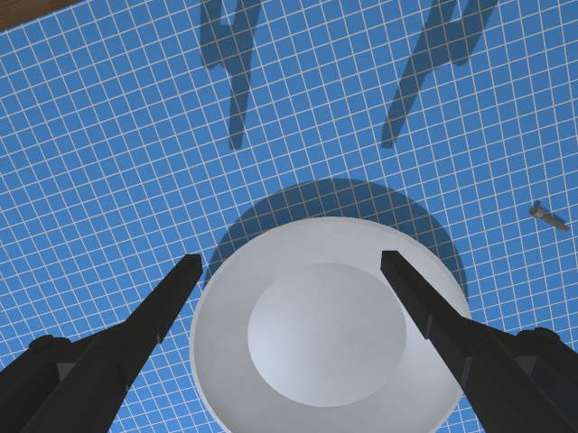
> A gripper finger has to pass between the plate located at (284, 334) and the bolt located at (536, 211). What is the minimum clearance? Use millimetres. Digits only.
66
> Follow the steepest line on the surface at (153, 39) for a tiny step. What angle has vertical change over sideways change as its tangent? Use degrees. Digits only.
0
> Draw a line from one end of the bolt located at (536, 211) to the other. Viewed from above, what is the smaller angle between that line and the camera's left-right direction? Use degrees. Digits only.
28
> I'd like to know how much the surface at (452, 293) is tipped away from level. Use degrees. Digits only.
42
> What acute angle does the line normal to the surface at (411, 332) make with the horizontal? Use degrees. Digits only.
66
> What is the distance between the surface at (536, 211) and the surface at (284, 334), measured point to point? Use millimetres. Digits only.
177
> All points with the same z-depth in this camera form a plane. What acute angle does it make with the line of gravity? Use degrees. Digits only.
80
